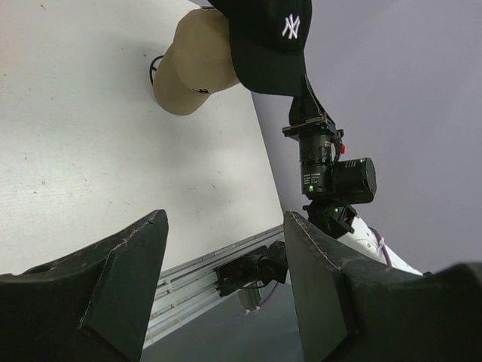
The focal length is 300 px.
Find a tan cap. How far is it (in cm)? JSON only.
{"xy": [194, 69], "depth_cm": 58.4}
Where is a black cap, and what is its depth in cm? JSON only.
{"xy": [268, 29], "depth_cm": 45.5}
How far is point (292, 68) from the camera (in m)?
0.495
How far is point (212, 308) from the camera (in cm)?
66.7
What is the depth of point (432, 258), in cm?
73.5
